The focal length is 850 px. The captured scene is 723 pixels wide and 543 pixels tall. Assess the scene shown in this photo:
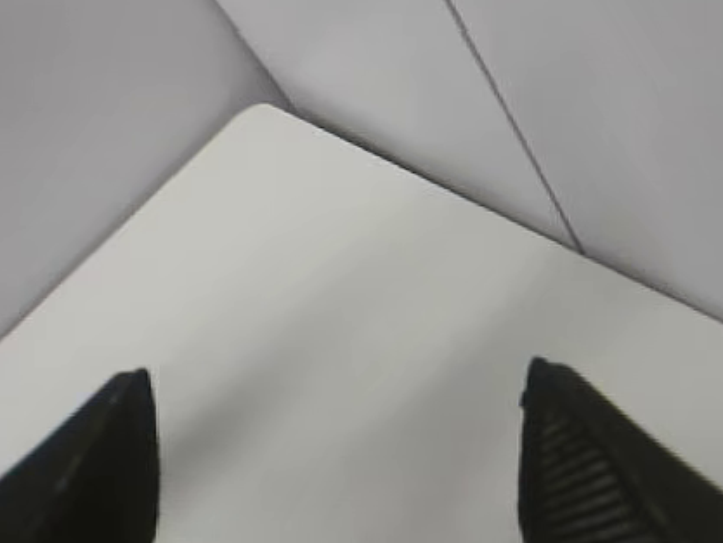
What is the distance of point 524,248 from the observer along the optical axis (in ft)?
1.576

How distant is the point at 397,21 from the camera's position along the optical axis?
1.410 ft

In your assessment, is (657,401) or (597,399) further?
(657,401)

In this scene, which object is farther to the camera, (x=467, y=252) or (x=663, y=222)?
(x=467, y=252)

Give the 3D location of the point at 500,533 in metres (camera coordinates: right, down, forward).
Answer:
(0.061, 0.115, 0.379)

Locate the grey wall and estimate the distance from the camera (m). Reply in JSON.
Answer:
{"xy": [652, 58], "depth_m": 0.283}

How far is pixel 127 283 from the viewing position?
0.699m

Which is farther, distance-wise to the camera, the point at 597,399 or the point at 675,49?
the point at 675,49

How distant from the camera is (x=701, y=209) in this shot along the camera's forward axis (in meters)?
0.332

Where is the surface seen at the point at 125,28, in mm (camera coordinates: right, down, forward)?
(-197, -203, 703)

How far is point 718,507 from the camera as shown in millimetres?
84

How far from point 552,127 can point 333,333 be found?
20.2 centimetres

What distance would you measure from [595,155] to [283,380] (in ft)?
0.792

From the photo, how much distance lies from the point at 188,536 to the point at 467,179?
266mm

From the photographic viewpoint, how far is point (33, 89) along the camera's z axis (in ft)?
2.239

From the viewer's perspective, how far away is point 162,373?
58.9 cm

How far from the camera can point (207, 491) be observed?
49.2cm

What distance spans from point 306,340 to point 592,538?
0.442m
